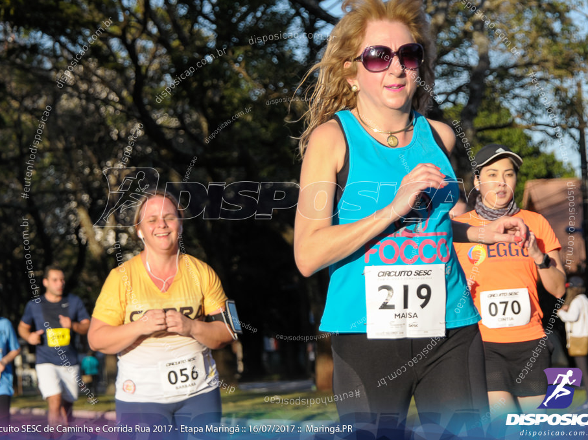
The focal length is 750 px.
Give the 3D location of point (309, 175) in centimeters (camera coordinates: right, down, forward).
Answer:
(5, -13, 223)

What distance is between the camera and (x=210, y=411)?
372 centimetres

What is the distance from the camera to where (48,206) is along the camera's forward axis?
69.2 feet

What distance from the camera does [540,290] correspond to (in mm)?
11468

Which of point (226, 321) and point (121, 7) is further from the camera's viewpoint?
point (121, 7)

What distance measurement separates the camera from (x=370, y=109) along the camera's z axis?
2461 mm

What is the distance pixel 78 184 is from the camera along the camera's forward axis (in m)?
17.0

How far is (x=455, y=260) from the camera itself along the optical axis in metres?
2.41

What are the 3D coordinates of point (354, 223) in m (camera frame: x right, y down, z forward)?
(0.17, 0.01, 2.10)

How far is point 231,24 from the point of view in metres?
11.6

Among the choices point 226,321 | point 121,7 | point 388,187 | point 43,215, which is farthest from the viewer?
point 43,215

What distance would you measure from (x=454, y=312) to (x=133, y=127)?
42.4 ft

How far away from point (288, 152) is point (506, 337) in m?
7.76

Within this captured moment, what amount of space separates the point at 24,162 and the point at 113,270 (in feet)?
55.4

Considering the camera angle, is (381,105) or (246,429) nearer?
(381,105)

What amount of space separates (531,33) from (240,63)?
14.1ft

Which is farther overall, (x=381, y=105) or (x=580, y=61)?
(x=580, y=61)

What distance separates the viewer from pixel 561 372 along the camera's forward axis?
18.5ft

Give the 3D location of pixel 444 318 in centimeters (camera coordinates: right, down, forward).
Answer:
(47, 30, 231)

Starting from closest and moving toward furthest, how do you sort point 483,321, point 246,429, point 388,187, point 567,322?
1. point 388,187
2. point 483,321
3. point 246,429
4. point 567,322

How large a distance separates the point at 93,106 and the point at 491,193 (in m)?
14.2

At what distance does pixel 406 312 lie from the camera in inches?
91.6

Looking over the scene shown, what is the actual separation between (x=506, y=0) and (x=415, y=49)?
8760 millimetres
